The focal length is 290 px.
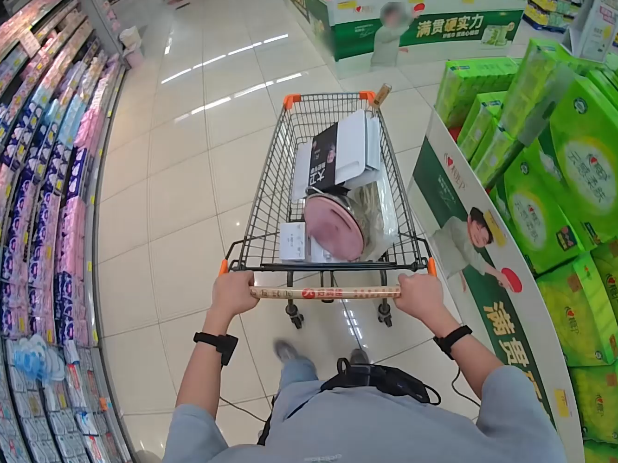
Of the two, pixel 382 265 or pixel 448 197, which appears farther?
pixel 448 197

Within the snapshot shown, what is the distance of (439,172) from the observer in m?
1.18

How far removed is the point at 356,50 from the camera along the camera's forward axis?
1.97 m

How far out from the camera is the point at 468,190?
0.96 m

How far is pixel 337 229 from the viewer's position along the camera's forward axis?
3.600 feet

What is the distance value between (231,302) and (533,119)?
87.4 cm

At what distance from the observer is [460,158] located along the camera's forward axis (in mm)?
940

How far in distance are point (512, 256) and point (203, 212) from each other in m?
1.79

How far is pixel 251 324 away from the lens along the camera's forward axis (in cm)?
157.9

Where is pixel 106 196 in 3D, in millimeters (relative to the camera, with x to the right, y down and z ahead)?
(-1796, -282, 2035)

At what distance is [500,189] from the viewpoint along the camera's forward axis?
2.628 feet

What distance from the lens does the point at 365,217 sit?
3.493 ft

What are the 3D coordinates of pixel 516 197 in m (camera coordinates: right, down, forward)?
(0.658, -0.103, 0.728)

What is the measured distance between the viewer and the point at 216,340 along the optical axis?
50.8 cm

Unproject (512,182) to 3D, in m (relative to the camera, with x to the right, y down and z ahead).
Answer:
(0.641, -0.153, 0.725)

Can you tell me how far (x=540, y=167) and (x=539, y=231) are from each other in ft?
0.68

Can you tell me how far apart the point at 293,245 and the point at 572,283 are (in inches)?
38.40

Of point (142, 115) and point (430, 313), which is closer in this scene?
point (430, 313)

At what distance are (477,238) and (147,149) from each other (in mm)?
2565

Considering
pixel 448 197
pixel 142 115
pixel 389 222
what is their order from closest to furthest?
pixel 389 222
pixel 448 197
pixel 142 115

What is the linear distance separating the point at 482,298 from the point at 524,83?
3.164 feet

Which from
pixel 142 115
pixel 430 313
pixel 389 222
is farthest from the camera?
pixel 142 115

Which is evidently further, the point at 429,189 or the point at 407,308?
the point at 429,189
